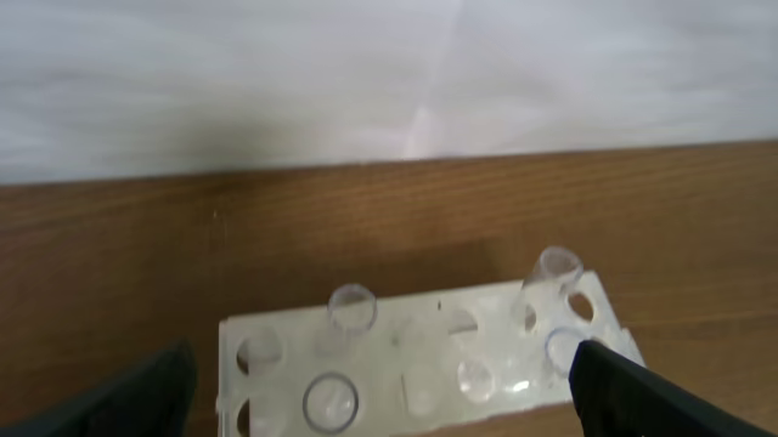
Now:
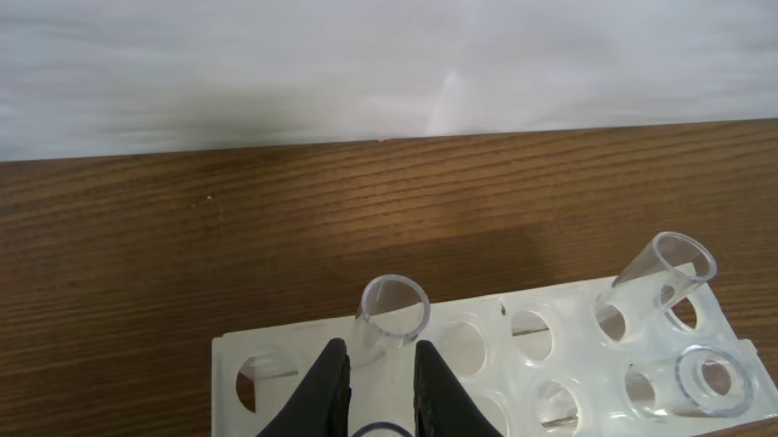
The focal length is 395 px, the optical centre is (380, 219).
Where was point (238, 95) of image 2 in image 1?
[241, 128]
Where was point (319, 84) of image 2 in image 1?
[309, 119]
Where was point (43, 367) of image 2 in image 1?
[77, 357]
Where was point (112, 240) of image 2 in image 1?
[132, 252]
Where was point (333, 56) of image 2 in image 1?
[321, 98]
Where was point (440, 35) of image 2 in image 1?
[410, 81]
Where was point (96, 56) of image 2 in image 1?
[125, 100]
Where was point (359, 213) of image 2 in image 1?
[343, 227]
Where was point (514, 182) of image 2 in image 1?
[478, 201]
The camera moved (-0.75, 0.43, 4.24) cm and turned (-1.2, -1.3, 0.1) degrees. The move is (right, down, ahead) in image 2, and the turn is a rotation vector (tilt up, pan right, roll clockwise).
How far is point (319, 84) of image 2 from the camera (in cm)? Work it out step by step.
In image 1: (309, 119)
Lens distortion: small
With the camera's turn undone = (309, 119) rotated by (1.2, 1.3, -0.1) degrees = (318, 111)
Shift in y = 111 - 84 = 27 px
Pixels from centre = 111 - 219 = -108 px
Depth = (focal length * move down - pixels from centre * move ahead) / shift = (395 * 0.43 - (-108) * 4.24) / 27 = (169.85 - (-457.92)) / 27 = 627.77 / 27 = 23.3 cm
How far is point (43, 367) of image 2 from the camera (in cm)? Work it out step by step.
In image 1: (77, 357)
Lens distortion: small
With the camera's turn undone = (77, 357) rotated by (1.2, 1.3, -0.1) degrees = (93, 346)
Shift in x = 93 - 43 = 50 px
Pixels from centre = 93 - 380 = -287 px
Depth = (focal length * move right - pixels from centre * move ahead) / shift = (395 * (-0.75) - (-287) * 4.24) / 50 = (-296.25 - (-1216.88)) / 50 = 920.63 / 50 = 18.4 cm
